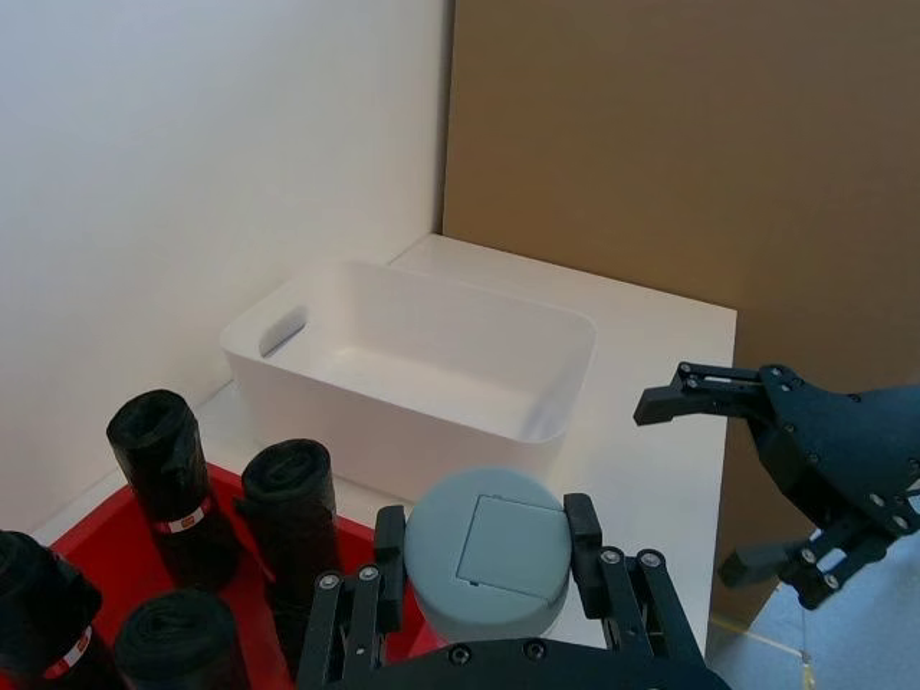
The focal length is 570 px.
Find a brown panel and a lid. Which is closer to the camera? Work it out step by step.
Brown panel: pixel (676, 157), depth ≈ 76.9 cm
Lid: pixel (482, 554), depth ≈ 16.6 cm
Compare the depths: 16.6 < 76.9
Closer to the camera: lid
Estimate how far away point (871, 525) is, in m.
0.211
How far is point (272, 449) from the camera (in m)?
0.309
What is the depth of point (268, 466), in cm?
30.0
